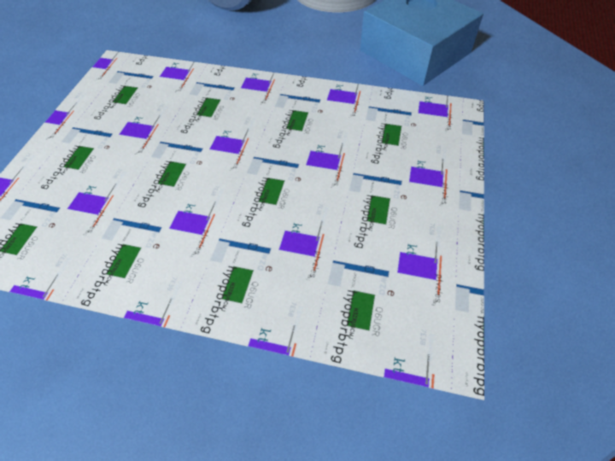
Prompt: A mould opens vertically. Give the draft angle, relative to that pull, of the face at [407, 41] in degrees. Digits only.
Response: 0

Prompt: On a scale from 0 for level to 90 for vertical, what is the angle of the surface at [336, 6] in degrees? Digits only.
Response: 90

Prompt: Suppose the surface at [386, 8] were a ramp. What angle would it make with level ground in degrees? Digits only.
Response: 0

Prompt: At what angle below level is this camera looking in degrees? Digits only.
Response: 55

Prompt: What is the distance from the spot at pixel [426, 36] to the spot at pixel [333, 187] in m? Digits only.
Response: 0.13

